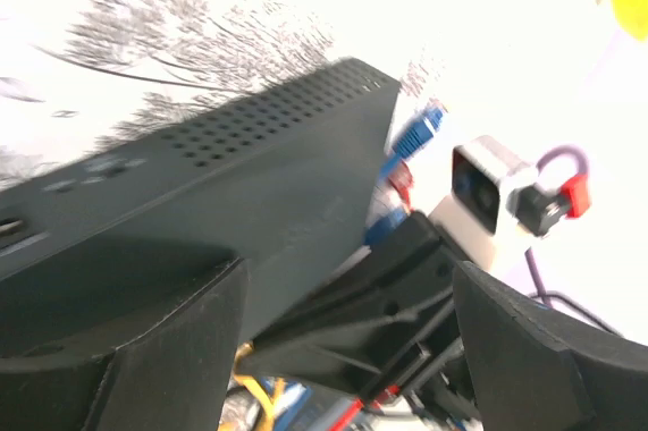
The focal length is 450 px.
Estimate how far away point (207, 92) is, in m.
0.131
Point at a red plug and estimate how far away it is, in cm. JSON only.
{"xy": [573, 189], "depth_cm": 21.6}
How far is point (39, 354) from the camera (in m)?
0.071
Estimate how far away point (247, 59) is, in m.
0.136
